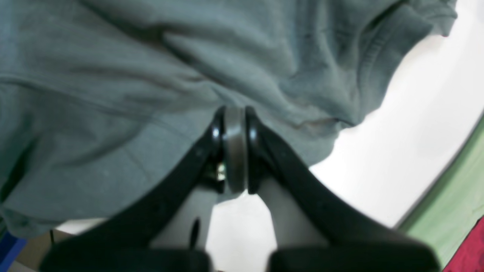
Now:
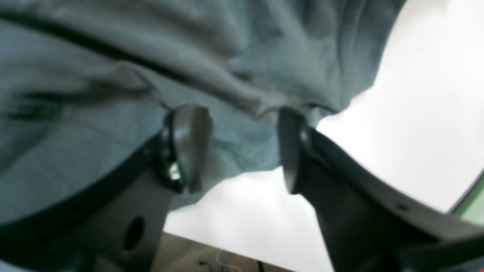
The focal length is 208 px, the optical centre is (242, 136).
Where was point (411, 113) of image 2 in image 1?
[353, 136]
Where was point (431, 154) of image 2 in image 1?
[377, 170]
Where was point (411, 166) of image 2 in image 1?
[361, 180]
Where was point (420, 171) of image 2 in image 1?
[370, 185]
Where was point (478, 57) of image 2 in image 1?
[404, 89]
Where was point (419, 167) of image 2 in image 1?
[368, 181]
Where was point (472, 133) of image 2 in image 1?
[410, 151]
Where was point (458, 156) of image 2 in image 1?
[402, 171]
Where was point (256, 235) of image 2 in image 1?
[227, 249]
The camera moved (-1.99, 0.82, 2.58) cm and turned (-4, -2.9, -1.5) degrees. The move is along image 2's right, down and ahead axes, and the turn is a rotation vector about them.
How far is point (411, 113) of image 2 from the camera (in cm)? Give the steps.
Match in image 1: (353, 136)
Lens distortion: small
Without the rotation = (353, 136) rotated by (4, 2.9, 1.5) degrees = (367, 124)
Disparity in x = 367 - 411 = -44 px
Pixels from centre = 367 - 242 = 125 px
Depth = (focal length * move right - pixels from centre * move ahead) / disparity = (208 * (-1.99) - 125 * 2.58) / (-44) = (-413.92 - 322.5) / (-44) = -736.42 / (-44) = 16.7 cm
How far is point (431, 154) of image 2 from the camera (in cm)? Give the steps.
Match in image 1: (377, 170)
Lens distortion: small
Without the rotation = (377, 170) rotated by (4, 2.9, 1.5) degrees = (390, 160)
Disparity in x = 390 - 431 = -41 px
Pixels from centre = 390 - 242 = 148 px
Depth = (focal length * move right - pixels from centre * move ahead) / disparity = (208 * (-1.99) - 148 * 2.58) / (-41) = (-413.92 - 381.84) / (-41) = -795.76 / (-41) = 19.4 cm
